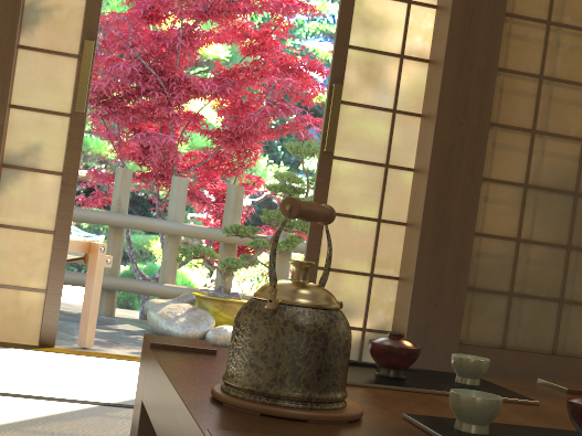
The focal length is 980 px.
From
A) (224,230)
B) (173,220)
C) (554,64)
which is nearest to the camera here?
(554,64)

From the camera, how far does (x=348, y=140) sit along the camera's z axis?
441 cm

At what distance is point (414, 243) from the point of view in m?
4.32

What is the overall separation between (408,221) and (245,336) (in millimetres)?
3164

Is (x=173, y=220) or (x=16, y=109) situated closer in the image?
(x=16, y=109)

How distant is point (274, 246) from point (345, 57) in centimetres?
318

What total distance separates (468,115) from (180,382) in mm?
3081

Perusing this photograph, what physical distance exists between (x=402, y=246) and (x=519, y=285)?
564 millimetres

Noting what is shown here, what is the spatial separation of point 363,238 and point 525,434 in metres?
3.04

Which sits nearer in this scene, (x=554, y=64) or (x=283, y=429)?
(x=283, y=429)

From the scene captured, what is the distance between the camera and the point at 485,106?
434 centimetres

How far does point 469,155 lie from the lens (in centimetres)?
433

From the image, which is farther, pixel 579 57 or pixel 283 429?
pixel 579 57

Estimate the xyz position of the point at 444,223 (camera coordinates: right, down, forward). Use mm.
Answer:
(671, 25, 4300)

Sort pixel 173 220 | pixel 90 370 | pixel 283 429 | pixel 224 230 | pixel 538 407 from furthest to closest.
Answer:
pixel 173 220
pixel 224 230
pixel 90 370
pixel 538 407
pixel 283 429

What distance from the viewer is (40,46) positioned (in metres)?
4.10

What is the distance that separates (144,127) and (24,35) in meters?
4.02

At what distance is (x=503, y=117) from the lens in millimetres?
4462

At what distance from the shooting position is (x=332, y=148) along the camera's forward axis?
4333 mm

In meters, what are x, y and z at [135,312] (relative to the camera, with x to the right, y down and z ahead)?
(-1.31, 0.80, 8.21)

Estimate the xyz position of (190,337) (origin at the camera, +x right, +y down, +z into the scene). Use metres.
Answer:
(-0.59, 0.70, 5.75)

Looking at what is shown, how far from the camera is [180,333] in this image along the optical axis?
5767 millimetres

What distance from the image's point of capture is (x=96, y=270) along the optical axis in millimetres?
4912
